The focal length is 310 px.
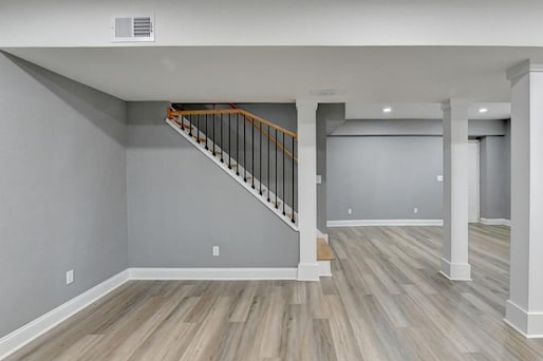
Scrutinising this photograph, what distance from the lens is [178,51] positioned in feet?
7.96

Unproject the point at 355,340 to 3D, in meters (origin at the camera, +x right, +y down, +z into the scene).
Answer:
(0.70, 1.33, 2.51)

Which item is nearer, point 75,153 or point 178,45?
point 178,45

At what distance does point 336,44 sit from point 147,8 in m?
1.39

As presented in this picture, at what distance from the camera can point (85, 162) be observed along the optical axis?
3.48 meters

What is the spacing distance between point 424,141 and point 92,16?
781 cm

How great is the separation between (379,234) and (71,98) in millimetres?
6123

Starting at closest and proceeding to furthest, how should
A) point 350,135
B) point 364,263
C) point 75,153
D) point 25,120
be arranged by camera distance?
point 25,120, point 75,153, point 364,263, point 350,135

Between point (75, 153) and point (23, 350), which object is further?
point (75, 153)

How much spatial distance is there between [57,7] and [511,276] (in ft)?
14.1

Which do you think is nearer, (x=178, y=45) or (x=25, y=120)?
(x=178, y=45)

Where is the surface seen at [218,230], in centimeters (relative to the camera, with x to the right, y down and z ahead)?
(-69, 67, 420)

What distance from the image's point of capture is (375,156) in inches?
318

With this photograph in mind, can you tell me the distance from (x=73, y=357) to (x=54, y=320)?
0.71m

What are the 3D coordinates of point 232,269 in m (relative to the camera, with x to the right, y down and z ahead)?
(-0.49, 1.19, 4.19)

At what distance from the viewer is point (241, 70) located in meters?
2.80

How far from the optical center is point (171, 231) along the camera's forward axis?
13.9 ft

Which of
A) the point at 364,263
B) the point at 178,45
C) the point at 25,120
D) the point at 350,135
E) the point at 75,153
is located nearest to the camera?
the point at 178,45

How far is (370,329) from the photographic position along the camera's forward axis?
2.67 meters

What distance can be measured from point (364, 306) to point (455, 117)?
8.62ft

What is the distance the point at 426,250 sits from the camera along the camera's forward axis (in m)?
5.40

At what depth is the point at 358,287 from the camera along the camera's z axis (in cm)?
371

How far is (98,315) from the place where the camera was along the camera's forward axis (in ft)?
10.6
